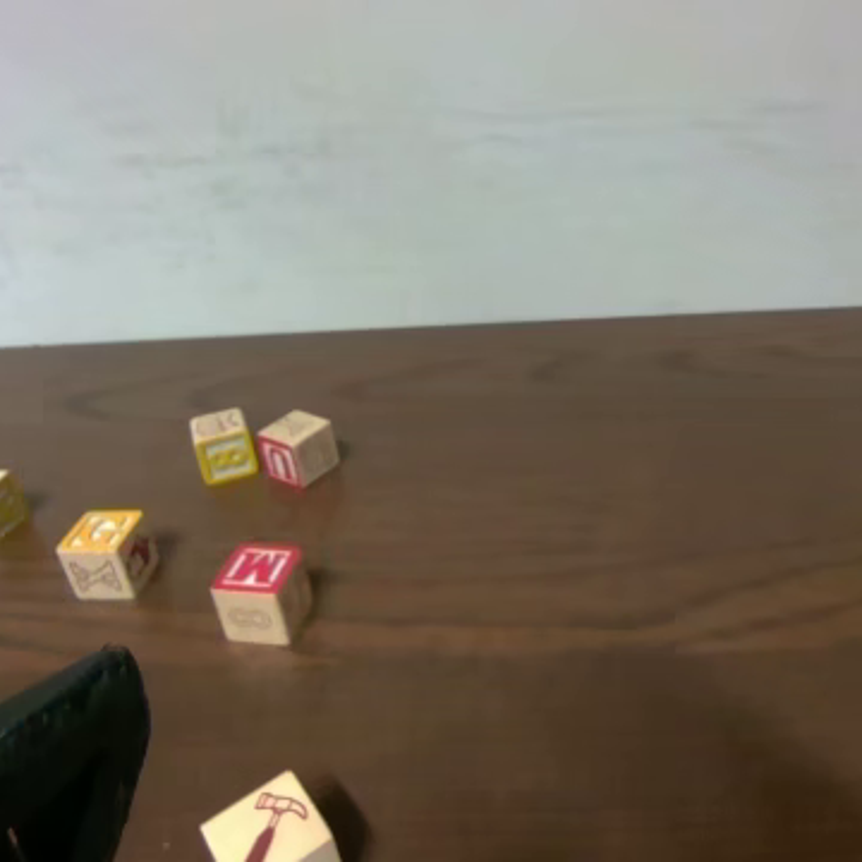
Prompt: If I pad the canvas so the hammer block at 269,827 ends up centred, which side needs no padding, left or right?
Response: Right.

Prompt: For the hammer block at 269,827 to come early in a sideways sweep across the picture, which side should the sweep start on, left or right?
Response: Left.

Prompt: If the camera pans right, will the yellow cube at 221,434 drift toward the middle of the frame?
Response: No.

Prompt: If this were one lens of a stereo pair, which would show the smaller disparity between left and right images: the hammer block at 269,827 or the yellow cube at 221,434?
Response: The yellow cube.

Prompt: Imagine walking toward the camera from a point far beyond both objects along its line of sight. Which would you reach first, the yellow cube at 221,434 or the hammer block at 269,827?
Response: The yellow cube.

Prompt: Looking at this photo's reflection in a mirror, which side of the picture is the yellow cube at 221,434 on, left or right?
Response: Right.

